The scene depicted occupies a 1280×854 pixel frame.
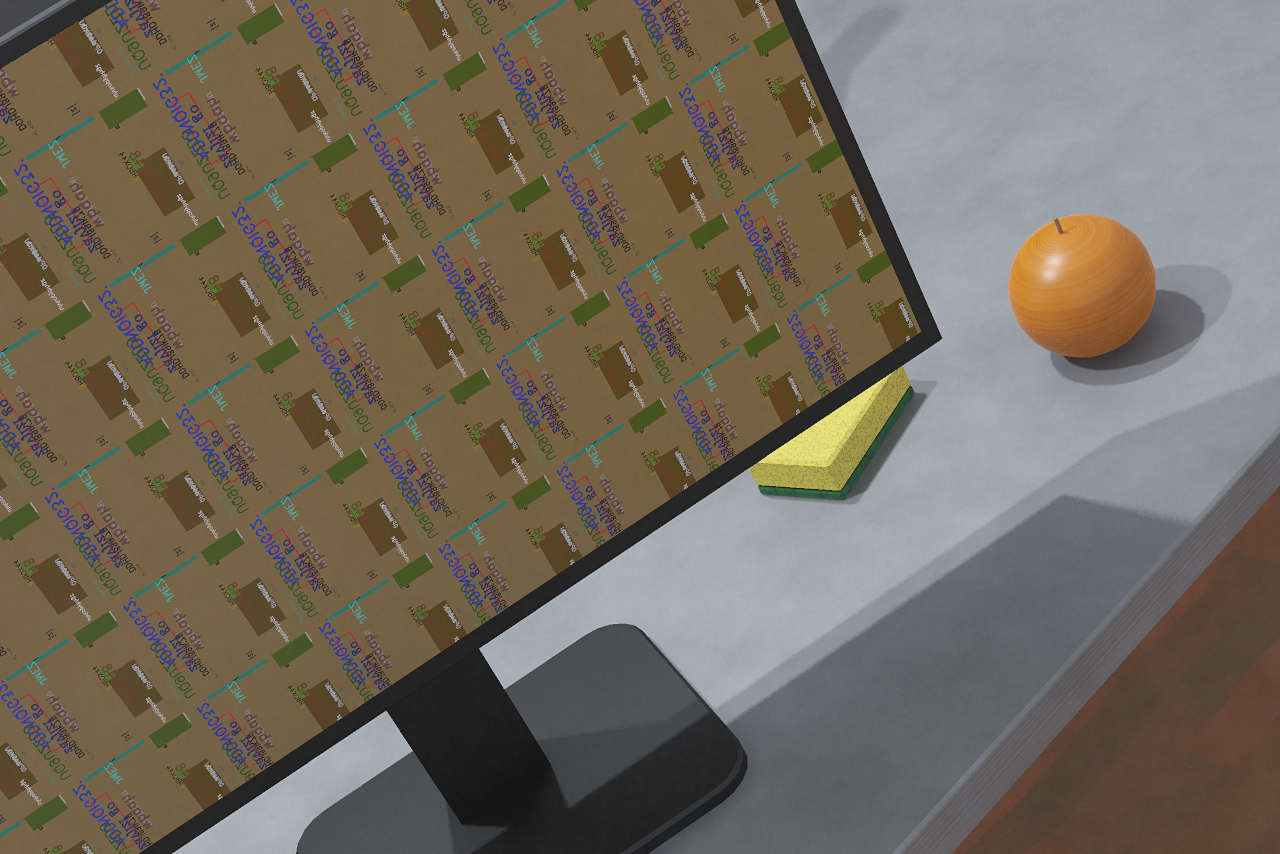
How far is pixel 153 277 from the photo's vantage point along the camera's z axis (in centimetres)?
108.5

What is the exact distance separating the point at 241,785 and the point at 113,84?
35.6 cm

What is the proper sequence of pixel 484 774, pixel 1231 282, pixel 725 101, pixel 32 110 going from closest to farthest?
pixel 32 110 → pixel 725 101 → pixel 484 774 → pixel 1231 282

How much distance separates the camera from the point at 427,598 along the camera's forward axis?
1.21 m

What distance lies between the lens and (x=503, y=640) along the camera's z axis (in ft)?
4.61

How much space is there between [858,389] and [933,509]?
10.8 centimetres

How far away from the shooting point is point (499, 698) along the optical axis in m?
1.26

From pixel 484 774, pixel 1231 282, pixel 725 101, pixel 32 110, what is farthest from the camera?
pixel 1231 282

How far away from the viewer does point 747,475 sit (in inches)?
56.30

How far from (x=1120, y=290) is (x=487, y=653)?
1.321ft

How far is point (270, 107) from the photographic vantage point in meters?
1.08

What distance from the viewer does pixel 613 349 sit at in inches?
46.99

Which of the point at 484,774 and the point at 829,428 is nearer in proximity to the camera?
the point at 484,774

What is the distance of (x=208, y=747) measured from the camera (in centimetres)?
118.9

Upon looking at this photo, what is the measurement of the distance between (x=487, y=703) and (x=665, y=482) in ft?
0.47

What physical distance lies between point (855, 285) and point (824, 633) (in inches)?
7.37

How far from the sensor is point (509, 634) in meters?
1.41

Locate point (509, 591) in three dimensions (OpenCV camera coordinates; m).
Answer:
(-0.064, 0.081, 1.224)

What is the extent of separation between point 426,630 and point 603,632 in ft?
0.54

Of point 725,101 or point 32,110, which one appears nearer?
point 32,110

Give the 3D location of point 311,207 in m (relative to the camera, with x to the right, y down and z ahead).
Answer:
(-0.145, -0.097, 1.102)

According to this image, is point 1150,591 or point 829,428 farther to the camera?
point 829,428

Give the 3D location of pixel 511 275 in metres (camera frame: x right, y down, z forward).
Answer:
(-0.060, -0.070, 1.156)
